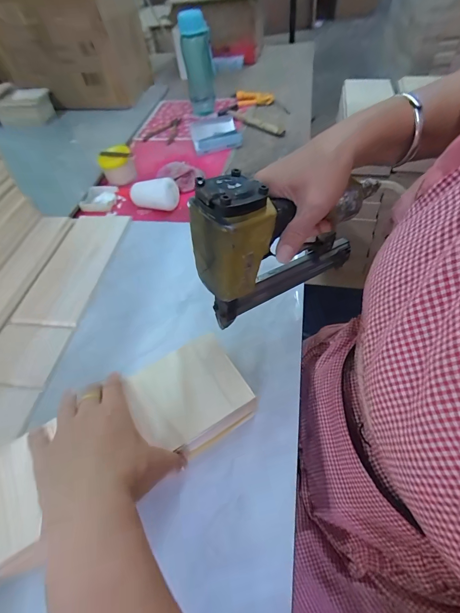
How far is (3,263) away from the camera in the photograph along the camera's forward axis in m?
0.524

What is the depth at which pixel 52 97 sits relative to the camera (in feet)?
3.376

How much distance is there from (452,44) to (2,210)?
2308 millimetres

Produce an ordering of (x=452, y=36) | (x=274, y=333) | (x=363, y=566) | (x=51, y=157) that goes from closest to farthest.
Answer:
(x=363, y=566) → (x=274, y=333) → (x=51, y=157) → (x=452, y=36)

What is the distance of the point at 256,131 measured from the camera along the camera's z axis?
0.838m

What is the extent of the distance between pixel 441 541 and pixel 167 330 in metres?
0.369

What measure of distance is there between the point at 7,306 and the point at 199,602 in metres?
0.488

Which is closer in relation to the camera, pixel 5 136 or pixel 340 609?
pixel 340 609

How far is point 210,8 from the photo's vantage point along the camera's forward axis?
3.425 ft

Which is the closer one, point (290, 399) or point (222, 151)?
point (290, 399)

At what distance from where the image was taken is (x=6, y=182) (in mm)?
536

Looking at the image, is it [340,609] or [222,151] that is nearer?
[340,609]

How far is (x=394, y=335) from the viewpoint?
7.34 inches

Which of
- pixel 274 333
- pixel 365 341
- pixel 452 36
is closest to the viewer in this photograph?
pixel 365 341

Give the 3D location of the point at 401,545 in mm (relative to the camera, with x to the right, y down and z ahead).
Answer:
(162, 227, 286)

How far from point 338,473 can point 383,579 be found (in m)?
0.097

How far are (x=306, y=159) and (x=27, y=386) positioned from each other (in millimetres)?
453

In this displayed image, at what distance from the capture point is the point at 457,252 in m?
0.164

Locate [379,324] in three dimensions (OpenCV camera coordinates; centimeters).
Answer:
(10.5, 1.3, 21.1)

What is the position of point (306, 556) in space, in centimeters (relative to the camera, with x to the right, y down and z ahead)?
(9.2, 30.0, 36.0)

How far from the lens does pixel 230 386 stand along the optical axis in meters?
0.327

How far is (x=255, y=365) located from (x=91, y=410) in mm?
210

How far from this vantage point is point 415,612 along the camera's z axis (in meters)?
0.286
